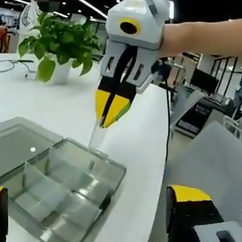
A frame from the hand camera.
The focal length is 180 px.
Quick one: depth of the spot at pixel x=92, y=51?
A: 66.8 cm
B: 42.1 cm
C: 106.0 cm
D: 26.6 cm
A
Hey, which is nearer the camera, the spot at pixel x=73, y=205 or the spot at pixel x=41, y=136?
A: the spot at pixel x=41, y=136
B: the spot at pixel x=73, y=205
B
What's the distance to the spot at pixel x=215, y=111 from the camera position?
A: 258.9 cm
B: 142.0 cm
A
Which is the more faraway one, the spot at pixel x=136, y=140 or the spot at pixel x=53, y=22?
A: the spot at pixel x=136, y=140
B: the spot at pixel x=53, y=22
B
Guess how far the spot at pixel x=58, y=22 is from the lens.
A: 60.3 cm
B: 180.1 cm
C: 104.2 cm
A
Checking: how far is the spot at pixel x=136, y=140 from the spot at pixel x=58, y=22?
A: 37.9 cm
B: 54.9 cm
B
need distance the spot at pixel x=92, y=51 to the spot at pixel x=215, y=111
A: 482.1 cm
B: 135.9 cm
C: 255.9 cm
C
